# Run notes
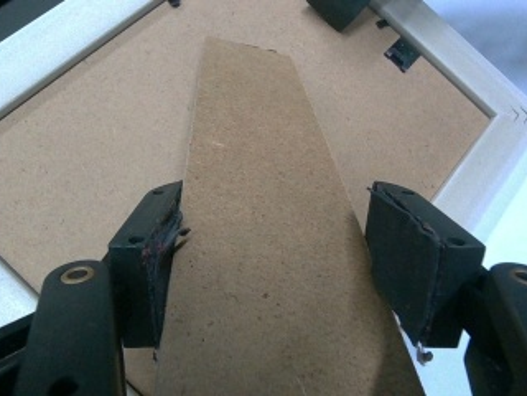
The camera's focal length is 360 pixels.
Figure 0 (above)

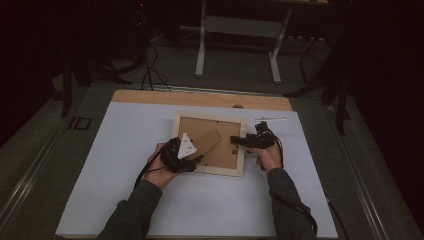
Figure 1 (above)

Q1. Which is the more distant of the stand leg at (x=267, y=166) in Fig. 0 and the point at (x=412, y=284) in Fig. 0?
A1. The stand leg at (x=267, y=166) in Fig. 0.

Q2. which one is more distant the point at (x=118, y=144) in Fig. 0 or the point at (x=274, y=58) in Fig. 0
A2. The point at (x=274, y=58) in Fig. 0 is more distant.

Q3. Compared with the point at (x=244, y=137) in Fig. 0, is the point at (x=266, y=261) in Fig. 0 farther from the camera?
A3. no

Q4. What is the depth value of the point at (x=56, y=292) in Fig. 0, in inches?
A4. Looks like 2.3 in.

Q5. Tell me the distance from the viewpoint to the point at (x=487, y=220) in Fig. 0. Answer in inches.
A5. It's about 7.2 in away.

